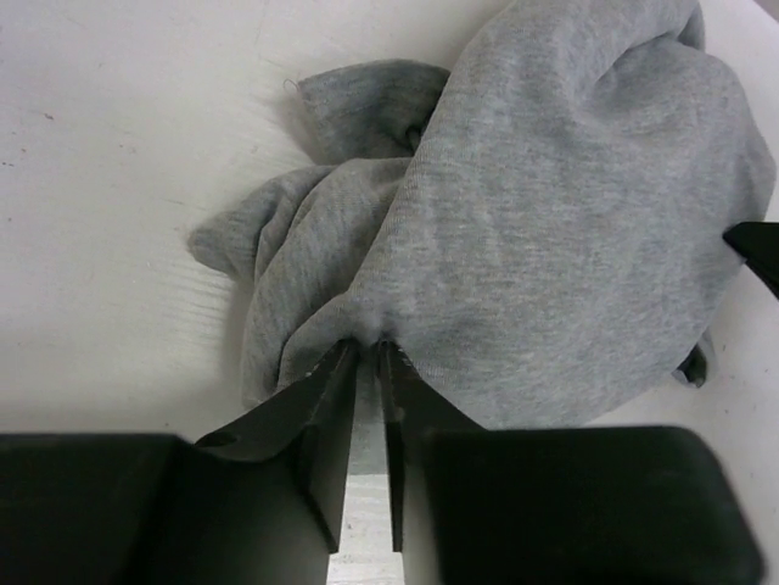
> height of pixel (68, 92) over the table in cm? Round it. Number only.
0
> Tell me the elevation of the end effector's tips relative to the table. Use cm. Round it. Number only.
3
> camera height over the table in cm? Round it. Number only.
17
